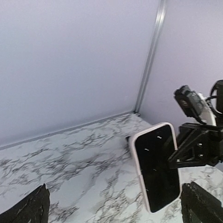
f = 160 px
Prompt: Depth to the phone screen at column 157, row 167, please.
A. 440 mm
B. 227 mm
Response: B.

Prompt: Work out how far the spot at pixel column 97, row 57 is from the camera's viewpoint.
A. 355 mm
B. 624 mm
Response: B.

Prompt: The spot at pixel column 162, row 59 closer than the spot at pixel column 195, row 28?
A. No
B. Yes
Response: A.

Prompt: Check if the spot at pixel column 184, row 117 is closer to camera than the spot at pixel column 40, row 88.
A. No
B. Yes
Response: A.

